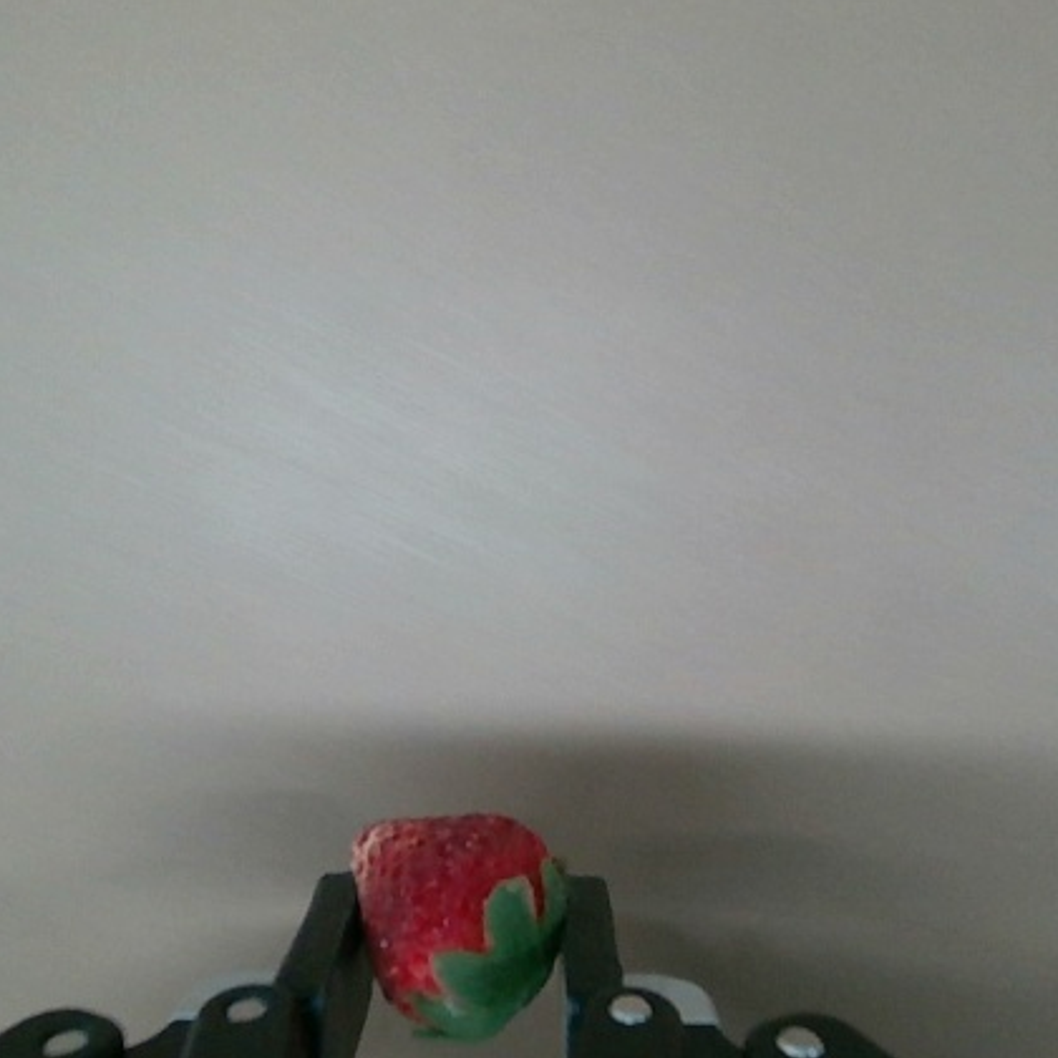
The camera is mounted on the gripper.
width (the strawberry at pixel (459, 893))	29 mm
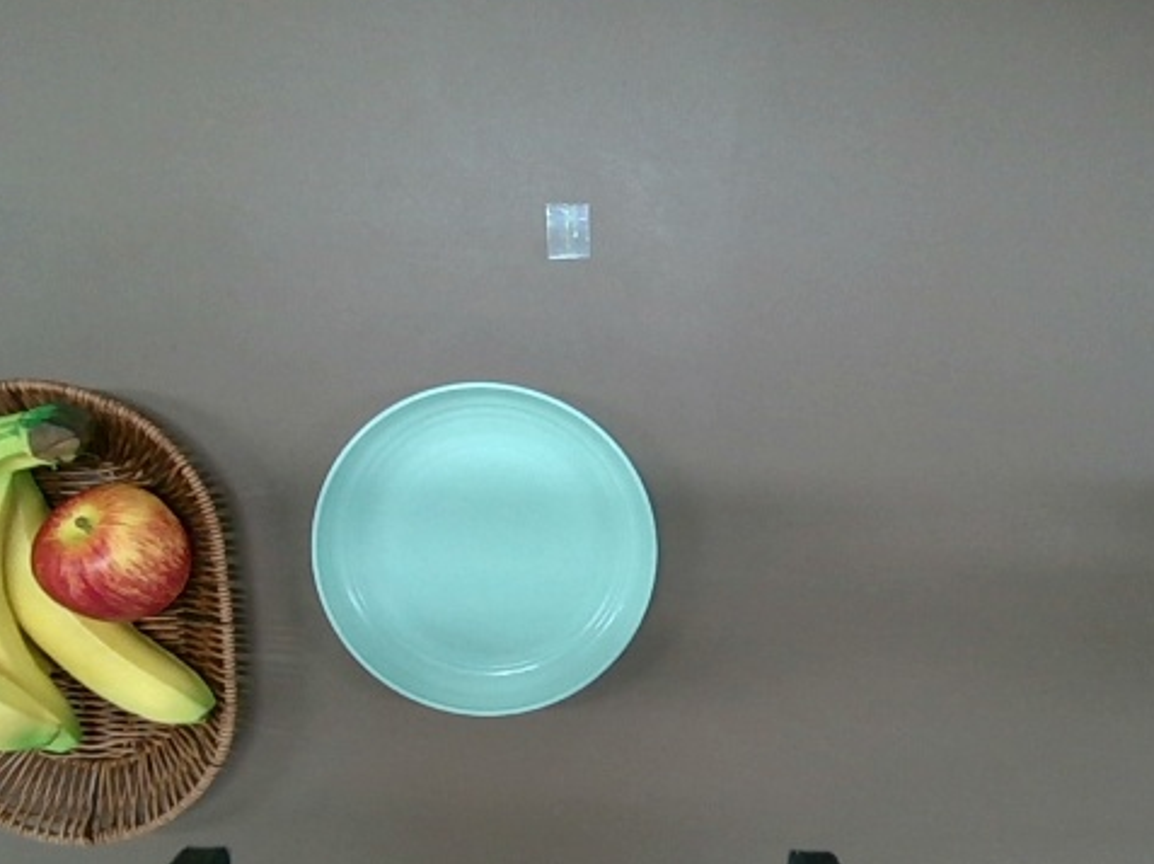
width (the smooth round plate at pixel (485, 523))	198 mm
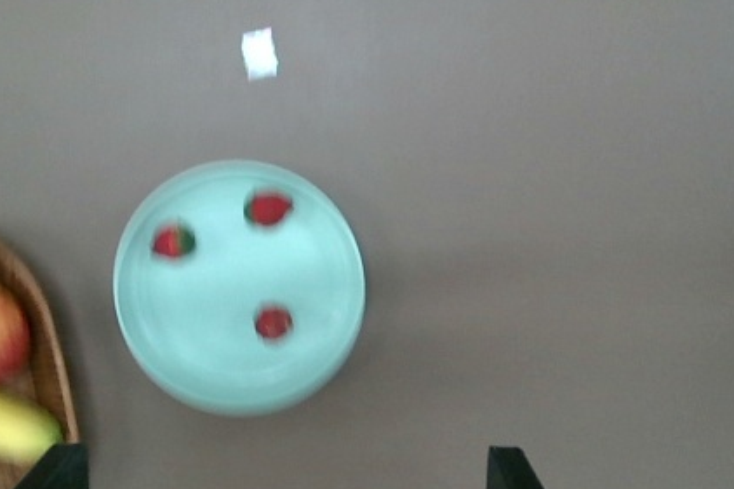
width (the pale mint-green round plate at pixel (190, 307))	197 mm
